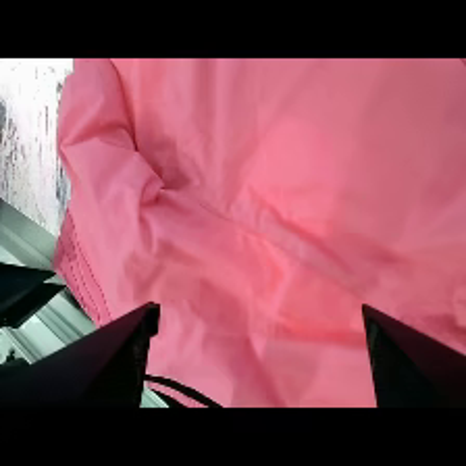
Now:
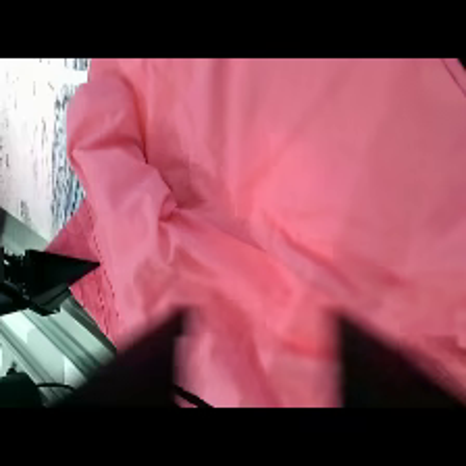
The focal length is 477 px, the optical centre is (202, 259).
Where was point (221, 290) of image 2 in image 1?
[211, 273]
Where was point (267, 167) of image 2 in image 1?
[255, 143]
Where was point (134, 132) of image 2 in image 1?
[120, 116]
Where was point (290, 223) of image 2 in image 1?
[280, 201]
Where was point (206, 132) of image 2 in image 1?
[193, 108]
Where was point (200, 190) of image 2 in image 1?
[188, 170]
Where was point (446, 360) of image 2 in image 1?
[445, 340]
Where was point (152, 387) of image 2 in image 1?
on the gripper
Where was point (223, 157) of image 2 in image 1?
[210, 134]
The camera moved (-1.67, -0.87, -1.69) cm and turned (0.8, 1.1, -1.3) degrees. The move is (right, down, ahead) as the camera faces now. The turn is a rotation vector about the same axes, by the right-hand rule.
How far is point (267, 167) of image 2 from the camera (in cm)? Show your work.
Same point in image 1: (255, 143)
Lens distortion: small
With the camera's turn undone = (255, 143) rotated by (-0.8, -1.1, 1.3) degrees = (248, 151)
Disparity in x = 248 - 267 = -19 px
Pixels from centre = 248 - 202 = 46 px
Depth = (focal length * move right - pixels from centre * move ahead) / disparity = (477 * (-1.67) - 46 * (-1.69)) / (-19) = (-796.59 - (-77.74)) / (-19) = -718.85 / (-19) = 37.8 cm
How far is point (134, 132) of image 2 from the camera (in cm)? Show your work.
Same point in image 1: (120, 116)
Lens distortion: small
With the camera's turn undone = (120, 116) rotated by (-0.8, -1.1, 1.3) degrees = (114, 121)
Disparity in x = 114 - 134 = -20 px
Pixels from centre = 114 - 202 = -88 px
Depth = (focal length * move right - pixels from centre * move ahead) / disparity = (477 * (-1.67) - (-88) * (-1.69)) / (-20) = (-796.59 - 148.72) / (-20) = -945.31 / (-20) = 47.3 cm
